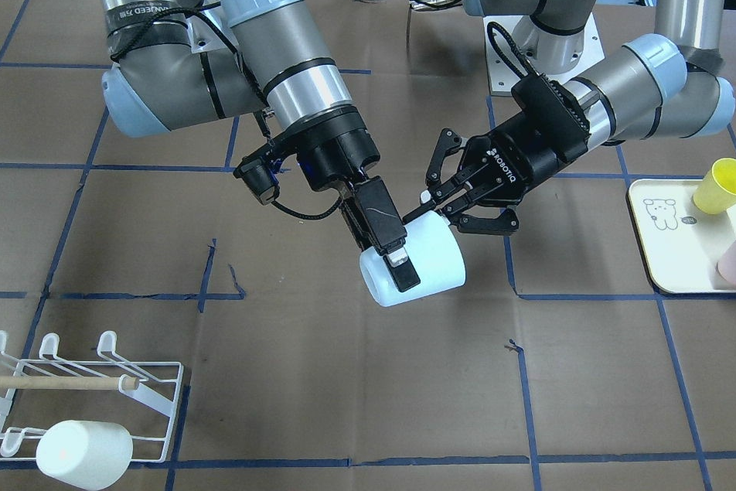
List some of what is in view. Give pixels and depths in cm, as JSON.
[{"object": "yellow cup", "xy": [727, 182], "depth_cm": 93.5}]
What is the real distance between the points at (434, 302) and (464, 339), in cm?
7.2
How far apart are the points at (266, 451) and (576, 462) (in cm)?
42.7
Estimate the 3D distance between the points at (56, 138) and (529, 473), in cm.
97.8
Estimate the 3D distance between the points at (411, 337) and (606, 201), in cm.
43.4
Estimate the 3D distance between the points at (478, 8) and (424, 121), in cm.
22.2
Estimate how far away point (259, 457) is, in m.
0.731
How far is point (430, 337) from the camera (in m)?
0.825
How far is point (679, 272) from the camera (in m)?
0.899
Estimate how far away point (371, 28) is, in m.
1.148
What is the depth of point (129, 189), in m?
0.932
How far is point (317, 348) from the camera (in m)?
0.807
